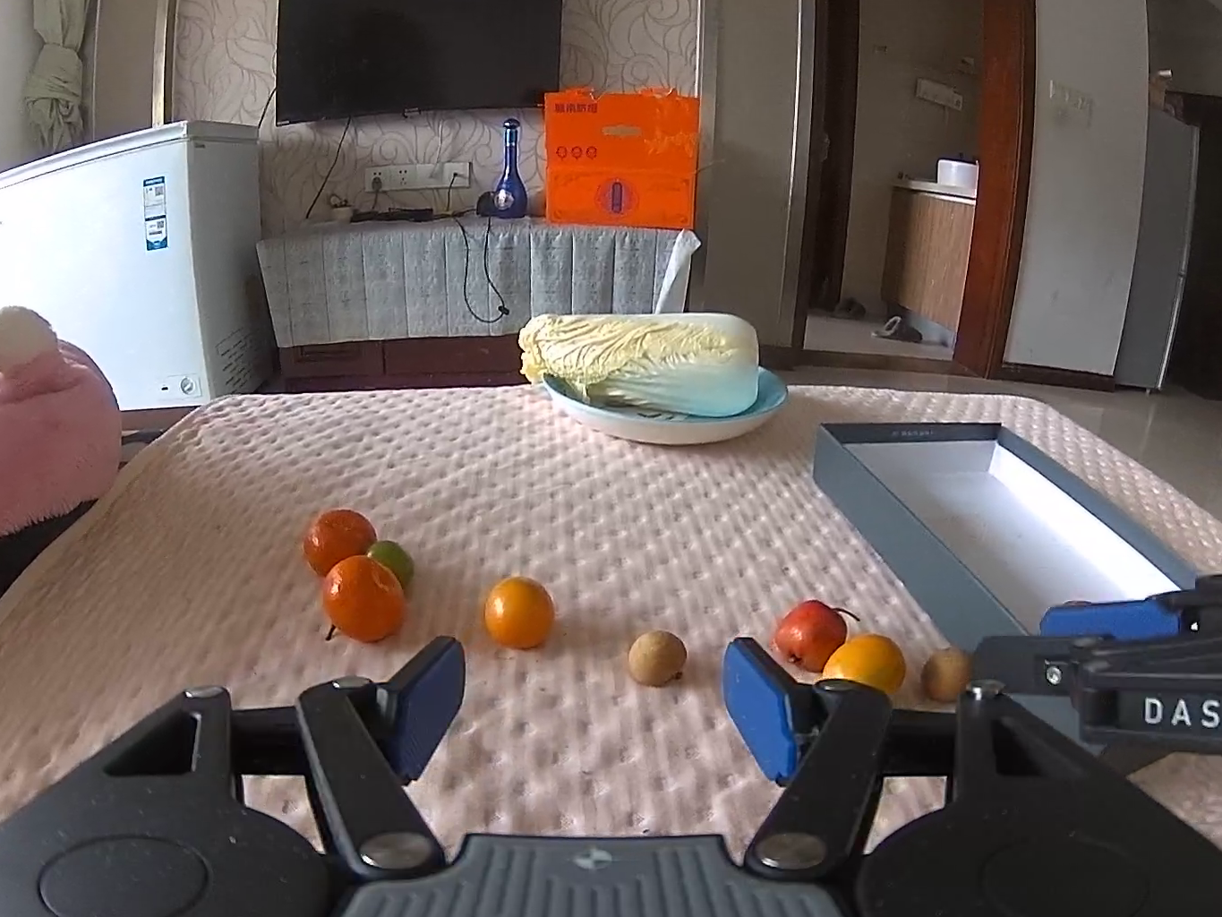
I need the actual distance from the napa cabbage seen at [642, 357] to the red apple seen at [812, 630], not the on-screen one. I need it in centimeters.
Close to 30.1 cm.
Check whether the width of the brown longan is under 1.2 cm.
No.
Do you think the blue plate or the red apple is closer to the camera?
The red apple is closer.
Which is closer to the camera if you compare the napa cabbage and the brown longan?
The brown longan is nearer.
